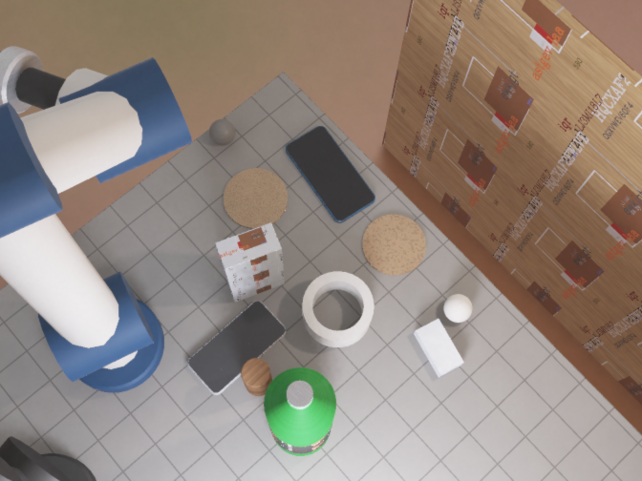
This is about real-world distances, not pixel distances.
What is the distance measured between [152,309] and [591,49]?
77.7 centimetres

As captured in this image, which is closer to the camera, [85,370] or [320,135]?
[85,370]

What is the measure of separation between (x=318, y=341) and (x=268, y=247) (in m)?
0.205

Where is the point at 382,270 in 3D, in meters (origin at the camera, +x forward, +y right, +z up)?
(1.334, 0.096, -0.047)

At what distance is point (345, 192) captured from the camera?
4.495 ft

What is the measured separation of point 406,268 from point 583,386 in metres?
0.317

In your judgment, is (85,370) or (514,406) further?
(514,406)

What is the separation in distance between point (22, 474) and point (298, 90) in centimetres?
74.8

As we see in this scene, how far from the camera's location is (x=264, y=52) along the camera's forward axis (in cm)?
233.2

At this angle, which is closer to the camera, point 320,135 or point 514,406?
point 514,406

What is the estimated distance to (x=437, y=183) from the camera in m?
2.136

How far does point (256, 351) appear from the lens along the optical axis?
4.219 feet

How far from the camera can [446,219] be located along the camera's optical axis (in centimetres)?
218.8

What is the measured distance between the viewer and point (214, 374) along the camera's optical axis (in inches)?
50.15

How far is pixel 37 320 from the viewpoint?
1304 mm

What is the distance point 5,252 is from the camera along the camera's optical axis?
2.733 feet

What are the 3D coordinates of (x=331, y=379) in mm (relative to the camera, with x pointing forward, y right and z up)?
(1283, 15, -207)
